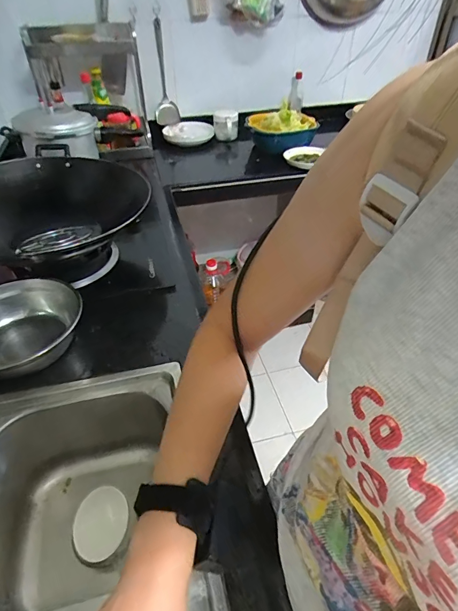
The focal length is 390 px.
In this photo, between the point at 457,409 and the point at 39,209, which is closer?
the point at 457,409

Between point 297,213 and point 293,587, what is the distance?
0.34 meters

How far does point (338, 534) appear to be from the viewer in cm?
30.2

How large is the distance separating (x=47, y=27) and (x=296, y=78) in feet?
2.77

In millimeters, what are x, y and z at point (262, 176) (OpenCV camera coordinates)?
(113, -428, 1283)

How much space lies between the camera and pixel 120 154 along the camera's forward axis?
1286 millimetres

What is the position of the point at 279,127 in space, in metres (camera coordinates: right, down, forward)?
(0.173, -0.616, 1.333)

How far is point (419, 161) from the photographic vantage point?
0.690ft

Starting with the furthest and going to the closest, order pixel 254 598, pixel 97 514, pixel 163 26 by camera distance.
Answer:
pixel 163 26
pixel 97 514
pixel 254 598

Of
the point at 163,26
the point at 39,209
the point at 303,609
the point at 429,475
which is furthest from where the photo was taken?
the point at 163,26

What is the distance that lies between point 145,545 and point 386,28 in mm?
1754

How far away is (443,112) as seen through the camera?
0.20 metres

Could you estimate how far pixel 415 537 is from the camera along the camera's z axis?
0.656 ft

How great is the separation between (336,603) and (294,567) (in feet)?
0.23

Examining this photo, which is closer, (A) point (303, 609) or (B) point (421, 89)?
(B) point (421, 89)

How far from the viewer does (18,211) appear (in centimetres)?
93.3

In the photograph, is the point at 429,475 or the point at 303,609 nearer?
the point at 429,475

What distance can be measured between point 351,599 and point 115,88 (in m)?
1.50

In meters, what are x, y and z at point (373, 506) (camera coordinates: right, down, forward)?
(0.093, 0.129, 0.246)

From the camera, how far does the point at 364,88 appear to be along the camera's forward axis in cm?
156.1

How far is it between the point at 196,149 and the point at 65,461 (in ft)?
3.98

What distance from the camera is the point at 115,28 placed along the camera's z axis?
3.703 feet

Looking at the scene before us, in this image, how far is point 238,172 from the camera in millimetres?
1526
